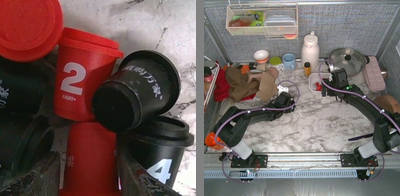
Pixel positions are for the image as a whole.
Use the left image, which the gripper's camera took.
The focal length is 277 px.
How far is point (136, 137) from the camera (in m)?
0.135
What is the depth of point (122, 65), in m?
0.146
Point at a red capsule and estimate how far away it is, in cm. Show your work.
Position in the image: (91, 172)
Edge pixels: (66, 162), (117, 170)
Span in the image = √((117 - 66)² + (170 - 162)²) = 52 px
Real span ≈ 2.6 cm
Depth = focal length × real span / span in the image = 277 × 2.6 / 52 = 13.9 cm
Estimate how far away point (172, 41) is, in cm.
16.5
